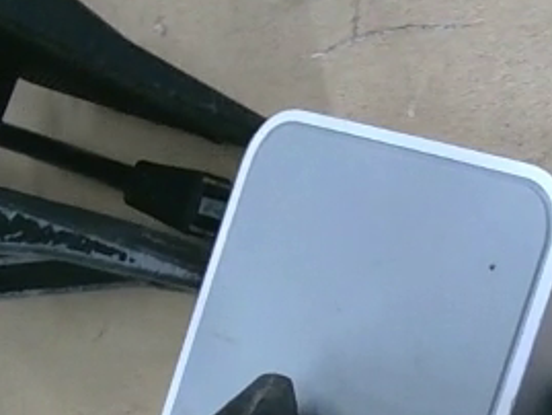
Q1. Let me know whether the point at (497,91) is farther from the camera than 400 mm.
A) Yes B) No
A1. B

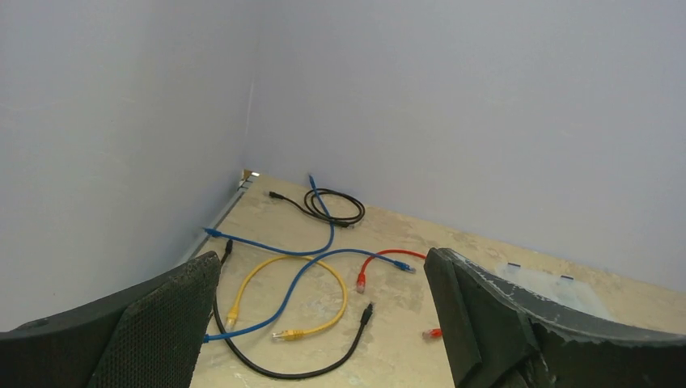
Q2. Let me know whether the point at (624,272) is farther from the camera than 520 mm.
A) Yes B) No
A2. A

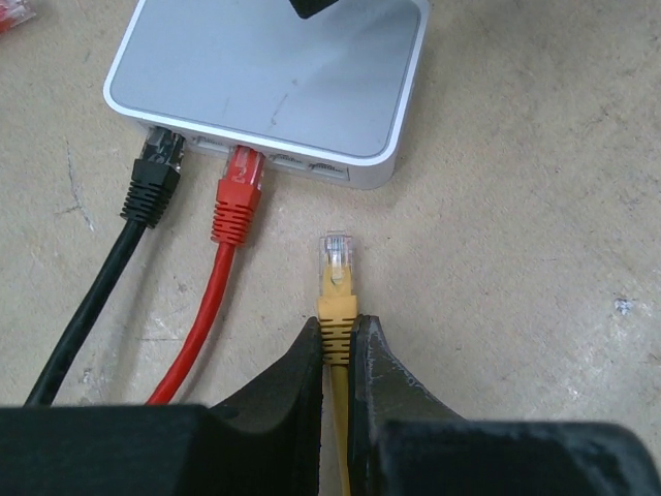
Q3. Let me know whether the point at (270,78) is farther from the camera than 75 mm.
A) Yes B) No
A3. A

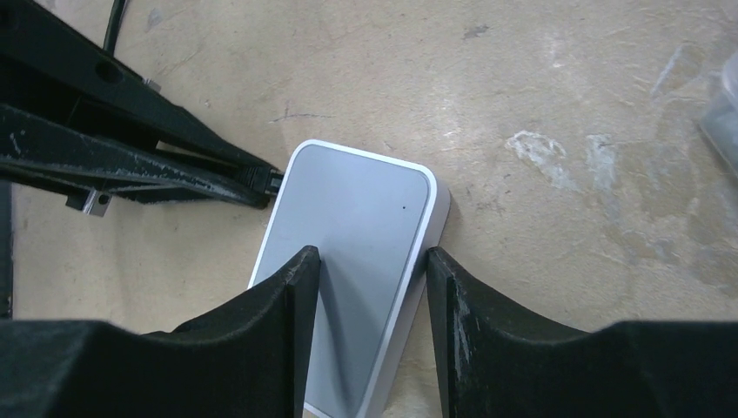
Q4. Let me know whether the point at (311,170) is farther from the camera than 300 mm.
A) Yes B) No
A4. B

